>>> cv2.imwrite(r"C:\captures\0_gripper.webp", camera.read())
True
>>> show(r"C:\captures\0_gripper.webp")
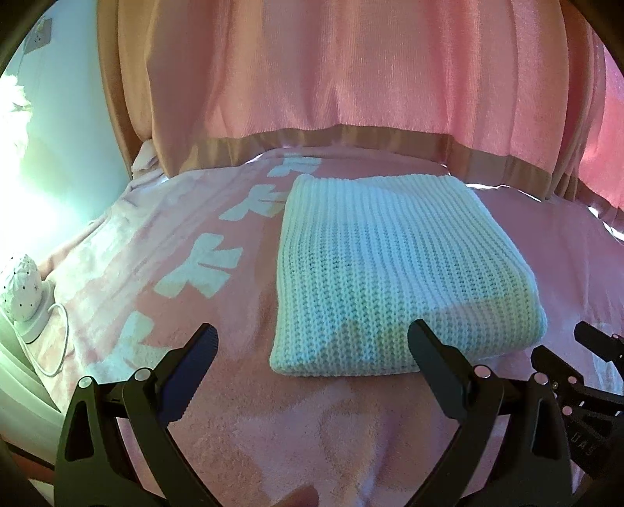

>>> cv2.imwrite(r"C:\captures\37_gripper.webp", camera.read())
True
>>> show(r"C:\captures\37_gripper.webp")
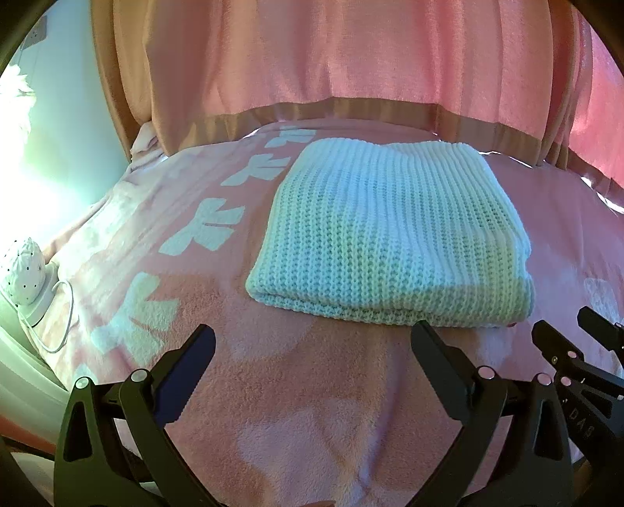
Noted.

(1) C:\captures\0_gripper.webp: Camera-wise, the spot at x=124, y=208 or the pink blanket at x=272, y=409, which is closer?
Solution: The pink blanket at x=272, y=409.
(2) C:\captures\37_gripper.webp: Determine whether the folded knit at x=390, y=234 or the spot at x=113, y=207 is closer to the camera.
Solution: The folded knit at x=390, y=234.
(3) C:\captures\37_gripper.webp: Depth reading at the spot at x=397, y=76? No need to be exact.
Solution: 37 centimetres.
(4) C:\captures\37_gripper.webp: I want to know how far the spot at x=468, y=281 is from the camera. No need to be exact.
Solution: 14 centimetres.
